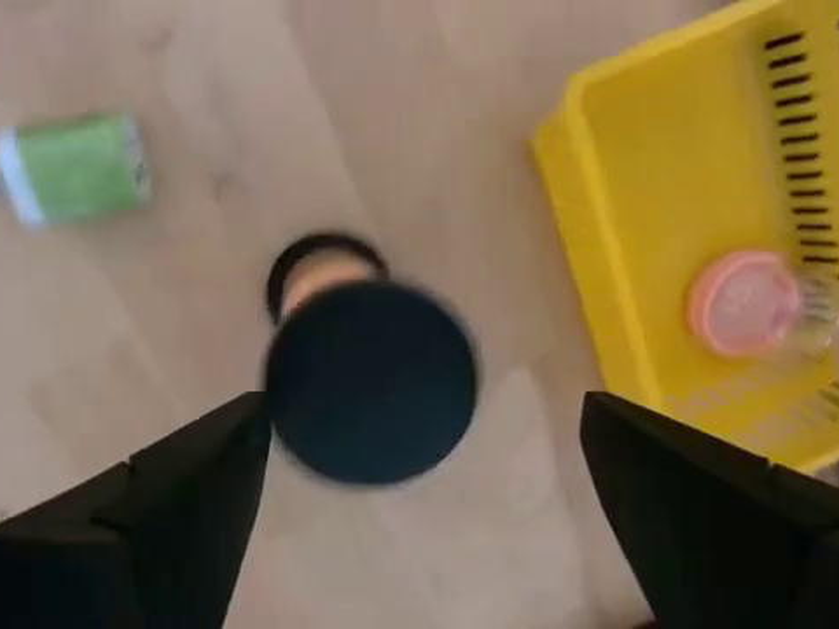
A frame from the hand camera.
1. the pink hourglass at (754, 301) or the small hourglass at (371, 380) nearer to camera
Looks like the small hourglass.
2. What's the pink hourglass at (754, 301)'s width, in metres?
Somewhere near 0.042 metres.
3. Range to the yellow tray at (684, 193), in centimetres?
Looks like 20.5 centimetres.
